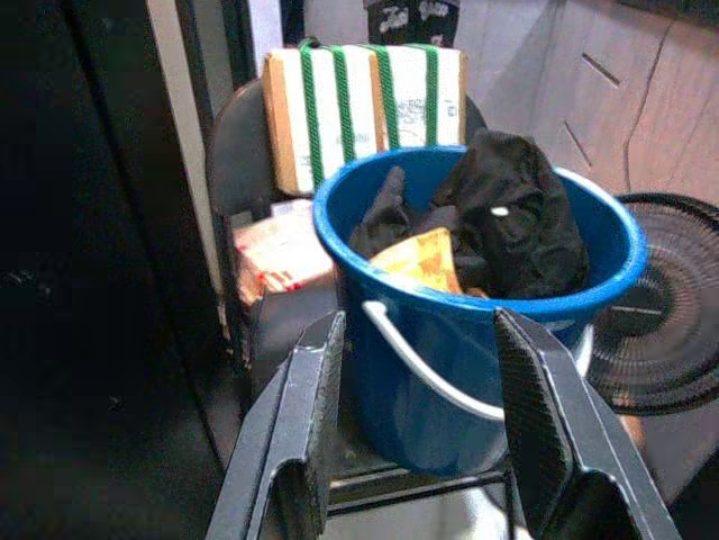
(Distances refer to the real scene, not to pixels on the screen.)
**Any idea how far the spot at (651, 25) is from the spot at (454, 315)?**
1116 millimeters

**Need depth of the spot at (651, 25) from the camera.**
1057 millimeters

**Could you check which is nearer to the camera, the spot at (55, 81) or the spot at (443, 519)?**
the spot at (55, 81)

